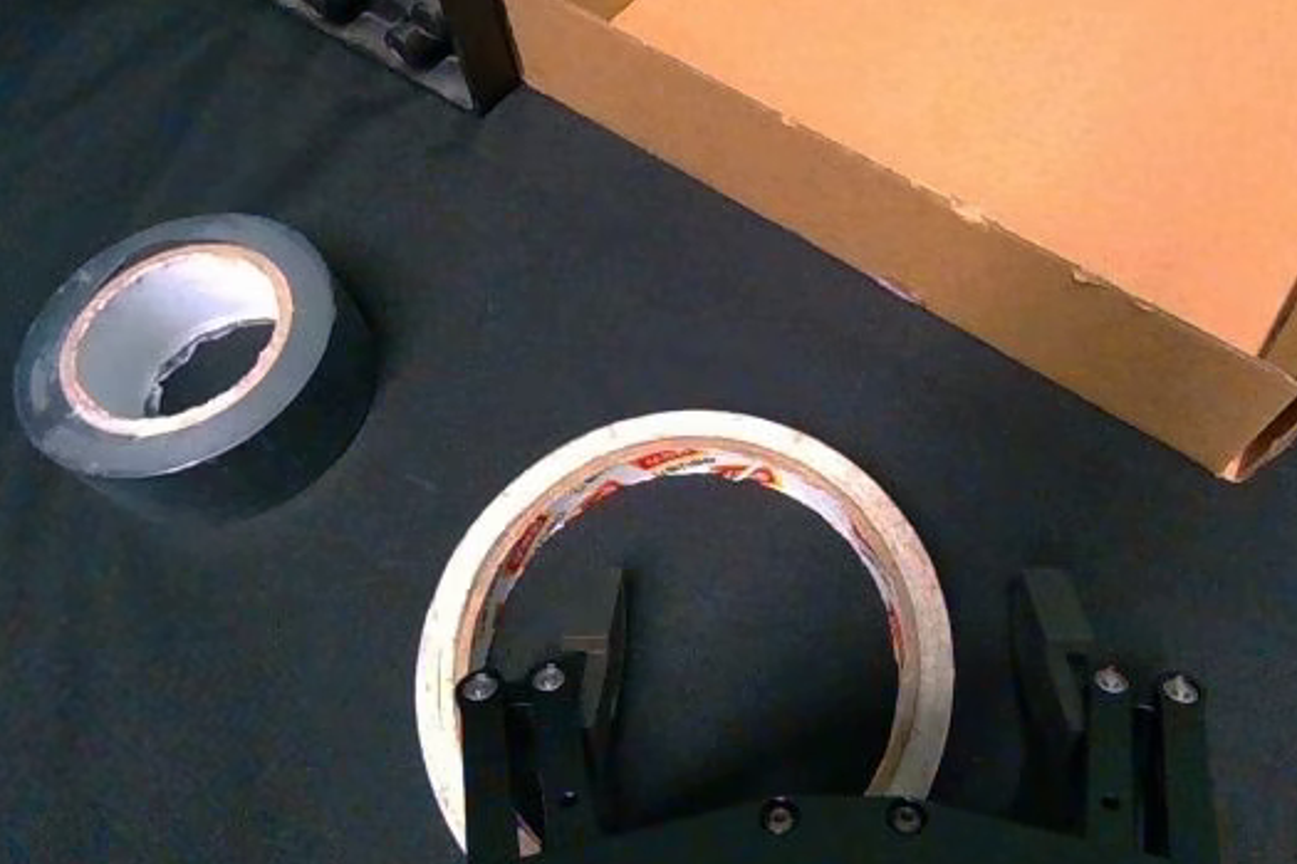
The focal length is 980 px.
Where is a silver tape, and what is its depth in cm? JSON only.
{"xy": [290, 404], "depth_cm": 18.0}
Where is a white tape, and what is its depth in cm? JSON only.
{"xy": [659, 456], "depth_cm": 19.6}
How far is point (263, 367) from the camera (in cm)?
18.3
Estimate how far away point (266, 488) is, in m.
0.19
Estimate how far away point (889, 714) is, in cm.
17.3
